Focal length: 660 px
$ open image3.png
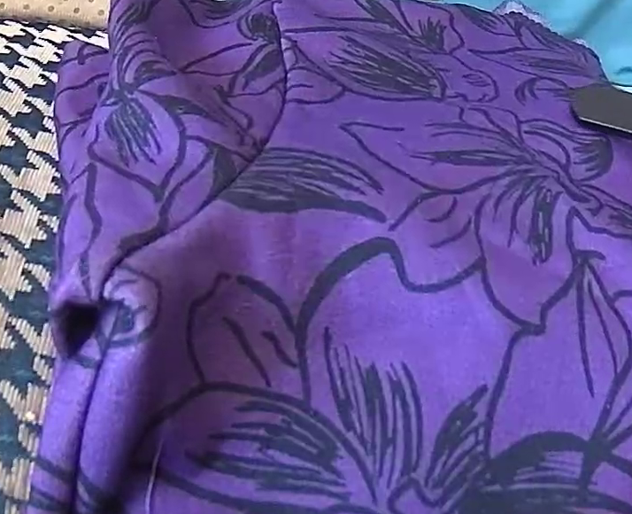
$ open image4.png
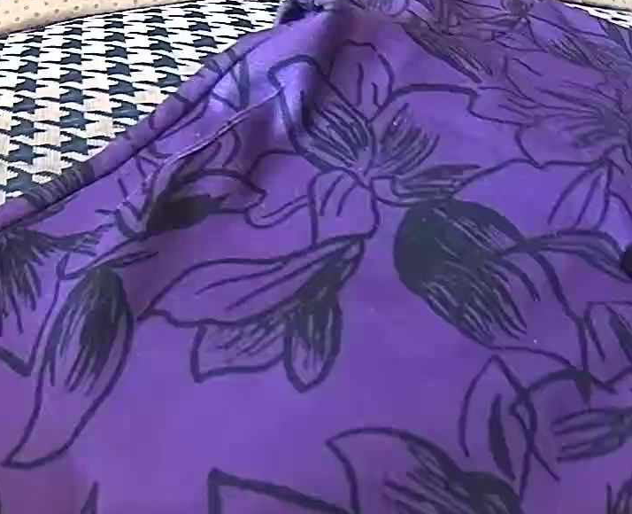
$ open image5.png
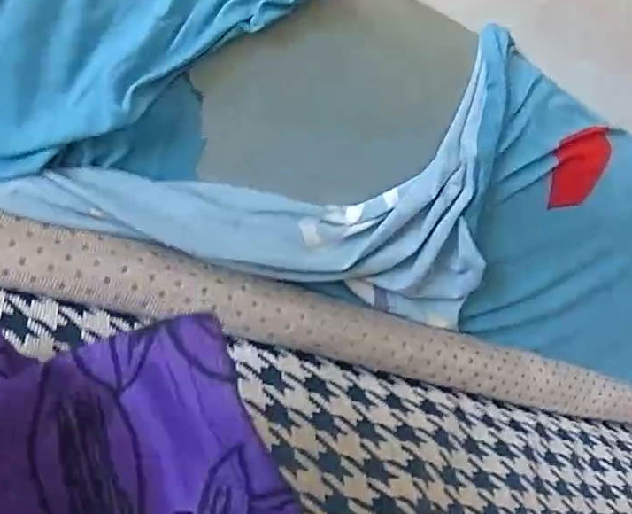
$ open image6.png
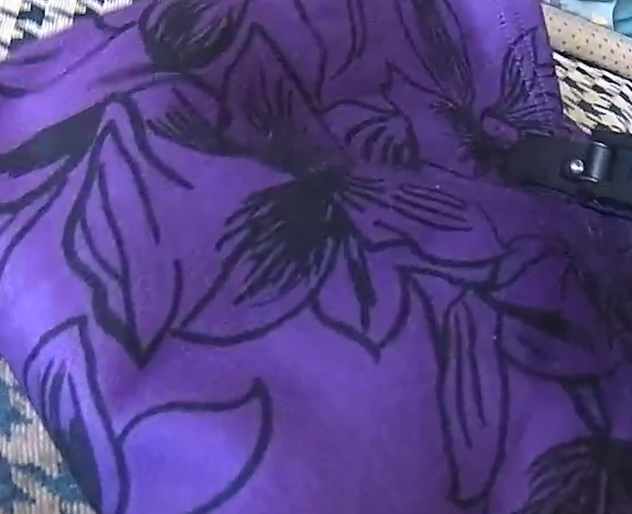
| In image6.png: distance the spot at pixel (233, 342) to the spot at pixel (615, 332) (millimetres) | 124 |
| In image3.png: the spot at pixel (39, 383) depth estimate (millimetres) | 170 |
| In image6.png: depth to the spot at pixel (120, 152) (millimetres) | 154 |
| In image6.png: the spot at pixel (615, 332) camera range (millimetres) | 195 |
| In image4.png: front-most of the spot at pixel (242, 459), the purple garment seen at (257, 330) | spot at pixel (242, 459) |
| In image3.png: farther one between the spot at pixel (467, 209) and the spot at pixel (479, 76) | spot at pixel (479, 76) |
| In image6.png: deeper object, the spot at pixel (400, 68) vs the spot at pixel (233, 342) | spot at pixel (400, 68) |
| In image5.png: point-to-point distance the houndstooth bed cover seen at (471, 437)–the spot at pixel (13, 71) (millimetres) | 303 |
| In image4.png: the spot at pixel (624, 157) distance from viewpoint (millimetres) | 238 |
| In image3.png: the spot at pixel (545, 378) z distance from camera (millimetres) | 163 |
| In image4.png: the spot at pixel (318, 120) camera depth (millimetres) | 252 |
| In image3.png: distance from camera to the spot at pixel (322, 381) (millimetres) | 157 |
